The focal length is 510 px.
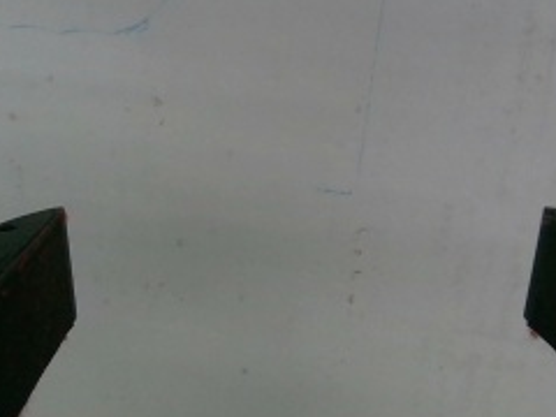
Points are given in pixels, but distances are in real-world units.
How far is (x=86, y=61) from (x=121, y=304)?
113 millimetres

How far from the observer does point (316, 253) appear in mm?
230

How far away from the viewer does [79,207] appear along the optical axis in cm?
22.5

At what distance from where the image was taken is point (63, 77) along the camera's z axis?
20.9 centimetres

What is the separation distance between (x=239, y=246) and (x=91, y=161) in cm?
7.6

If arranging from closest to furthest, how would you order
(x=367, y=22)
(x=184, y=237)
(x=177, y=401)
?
(x=367, y=22), (x=184, y=237), (x=177, y=401)

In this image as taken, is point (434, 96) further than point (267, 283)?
No

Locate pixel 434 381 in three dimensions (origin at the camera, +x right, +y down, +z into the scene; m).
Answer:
(0.075, 0.083, 0.248)

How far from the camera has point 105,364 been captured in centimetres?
24.9

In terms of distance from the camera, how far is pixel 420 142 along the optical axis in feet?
0.705

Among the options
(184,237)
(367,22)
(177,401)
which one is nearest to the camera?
(367,22)

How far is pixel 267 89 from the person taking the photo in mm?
210

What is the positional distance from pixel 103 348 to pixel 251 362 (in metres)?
0.074

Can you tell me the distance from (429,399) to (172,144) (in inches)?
6.83

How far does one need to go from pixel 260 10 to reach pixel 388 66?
56 millimetres

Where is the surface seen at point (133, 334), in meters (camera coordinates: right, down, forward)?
(-0.071, 0.062, 0.244)

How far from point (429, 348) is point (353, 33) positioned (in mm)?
148

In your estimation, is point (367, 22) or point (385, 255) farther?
point (385, 255)

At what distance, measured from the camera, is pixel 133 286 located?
0.236 m

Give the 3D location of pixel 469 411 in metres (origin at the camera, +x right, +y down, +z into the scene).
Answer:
(0.093, 0.099, 0.252)

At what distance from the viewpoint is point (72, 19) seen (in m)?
0.202

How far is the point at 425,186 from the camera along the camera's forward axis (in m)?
0.220

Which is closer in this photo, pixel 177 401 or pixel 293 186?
pixel 293 186
